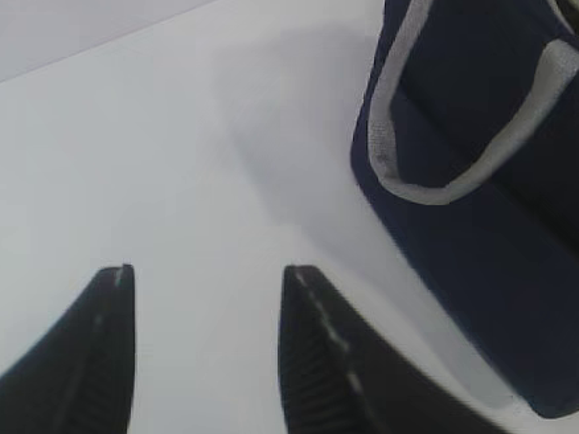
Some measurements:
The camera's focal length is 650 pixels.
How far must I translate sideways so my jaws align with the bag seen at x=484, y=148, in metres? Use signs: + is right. +0.150
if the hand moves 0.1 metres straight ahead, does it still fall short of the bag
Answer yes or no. yes
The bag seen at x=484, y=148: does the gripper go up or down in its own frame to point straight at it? down
